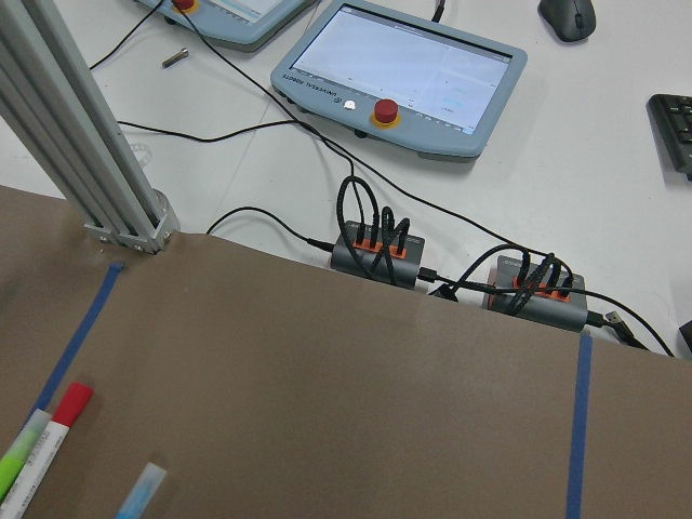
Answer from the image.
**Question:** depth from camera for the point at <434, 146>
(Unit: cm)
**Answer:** 61 cm

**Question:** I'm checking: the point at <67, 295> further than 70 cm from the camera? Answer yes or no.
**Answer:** no

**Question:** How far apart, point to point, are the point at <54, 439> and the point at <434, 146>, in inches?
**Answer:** 19 in

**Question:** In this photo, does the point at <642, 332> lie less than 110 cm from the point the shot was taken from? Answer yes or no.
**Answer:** yes

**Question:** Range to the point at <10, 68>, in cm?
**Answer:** 27 cm

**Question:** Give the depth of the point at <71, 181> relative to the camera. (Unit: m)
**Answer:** 0.37 m

